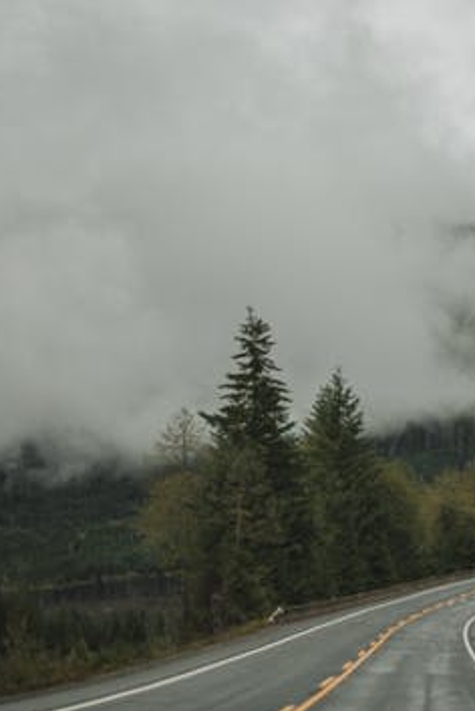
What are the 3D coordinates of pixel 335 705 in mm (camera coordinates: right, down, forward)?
(1613, 5587, 19059)

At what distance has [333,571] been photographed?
8108 centimetres

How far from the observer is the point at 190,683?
23.8m

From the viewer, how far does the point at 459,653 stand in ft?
109

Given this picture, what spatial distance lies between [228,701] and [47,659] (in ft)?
30.1

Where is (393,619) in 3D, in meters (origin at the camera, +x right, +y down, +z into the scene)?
(6.98, 11.55, 51.59)

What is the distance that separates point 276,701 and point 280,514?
49852mm

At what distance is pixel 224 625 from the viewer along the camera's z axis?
63.9 meters

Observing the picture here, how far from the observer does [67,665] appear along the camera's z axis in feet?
88.2

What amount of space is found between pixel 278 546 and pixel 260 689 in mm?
47854

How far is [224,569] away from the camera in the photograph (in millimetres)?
64620

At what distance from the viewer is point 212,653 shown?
35.6 m

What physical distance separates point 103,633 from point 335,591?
52.0ft

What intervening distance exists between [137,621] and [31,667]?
52335 millimetres

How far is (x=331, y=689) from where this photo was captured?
72.8 feet

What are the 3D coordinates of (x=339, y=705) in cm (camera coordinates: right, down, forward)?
(168, 559, 1905)

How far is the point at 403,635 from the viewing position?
4135cm
